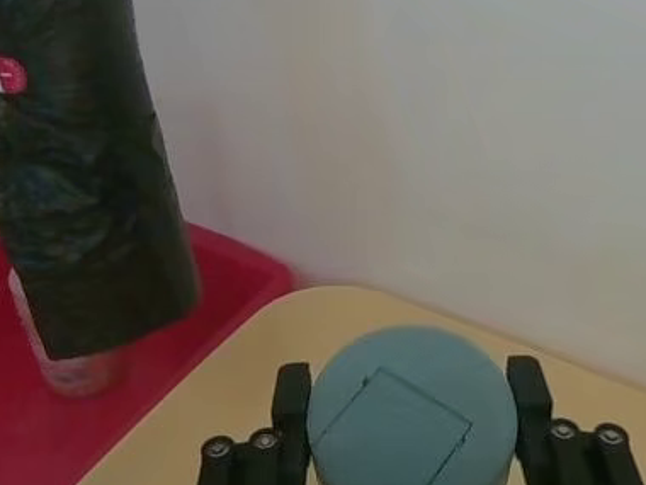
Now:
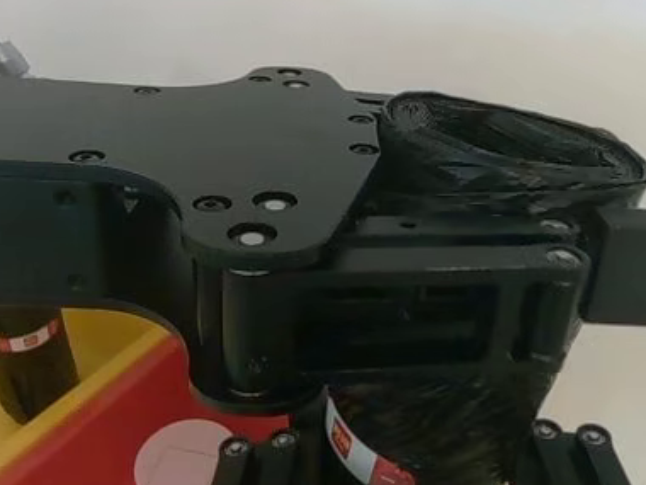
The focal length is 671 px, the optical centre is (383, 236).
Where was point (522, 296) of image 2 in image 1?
on the gripper
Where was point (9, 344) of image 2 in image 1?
out of view
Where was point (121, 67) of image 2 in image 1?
out of view
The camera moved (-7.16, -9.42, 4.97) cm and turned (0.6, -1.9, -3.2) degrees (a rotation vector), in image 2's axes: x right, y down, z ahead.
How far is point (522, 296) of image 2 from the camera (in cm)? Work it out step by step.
Same point in image 1: it moves with the camera, so can't triangulate
Depth ≈ 10.1 cm
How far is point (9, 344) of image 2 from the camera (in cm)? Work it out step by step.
Same point in image 1: out of view, so can't triangulate
Depth ≈ 36.8 cm
